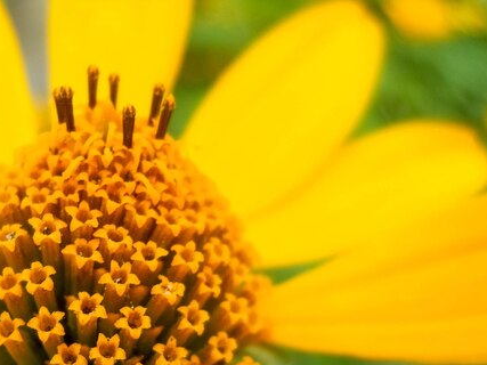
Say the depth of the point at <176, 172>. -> Approximately 75 mm
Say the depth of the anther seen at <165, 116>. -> Approximately 77 mm
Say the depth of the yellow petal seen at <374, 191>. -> Approximately 85 mm
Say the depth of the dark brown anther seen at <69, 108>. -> Approximately 75 mm
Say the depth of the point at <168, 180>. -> Approximately 75 mm
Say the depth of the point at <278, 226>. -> Approximately 85 mm
